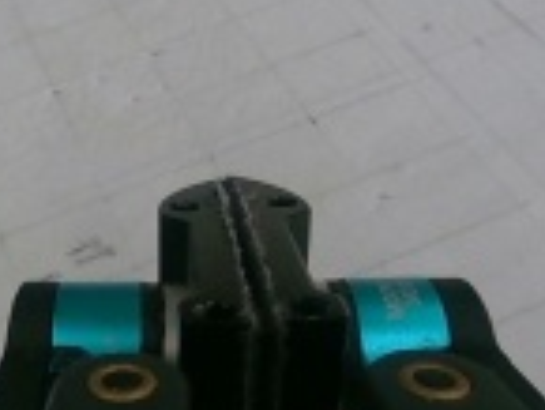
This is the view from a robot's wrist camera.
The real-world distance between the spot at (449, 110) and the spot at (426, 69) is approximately 1.3 centimeters.
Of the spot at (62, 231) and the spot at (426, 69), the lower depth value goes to the spot at (62, 231).
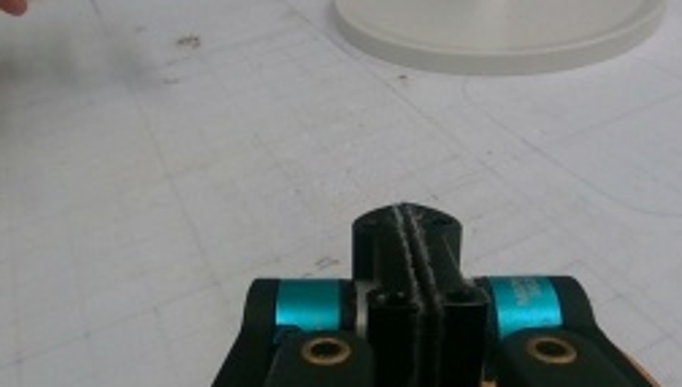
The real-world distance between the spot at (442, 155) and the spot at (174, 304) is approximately 13.3 centimeters.
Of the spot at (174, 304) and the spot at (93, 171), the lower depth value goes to the spot at (174, 304).
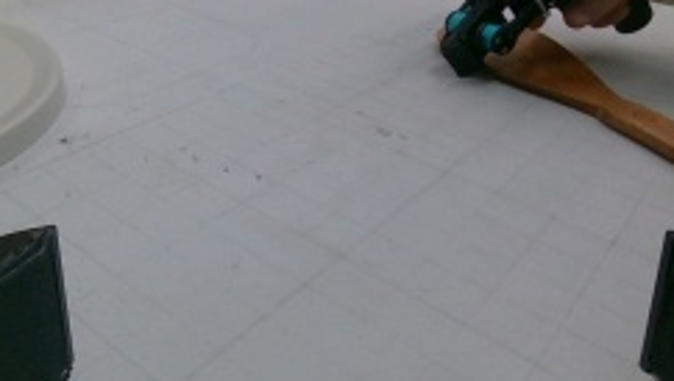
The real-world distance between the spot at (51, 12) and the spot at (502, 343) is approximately 36.2 centimeters.
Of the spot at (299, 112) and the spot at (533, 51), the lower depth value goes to the spot at (299, 112).
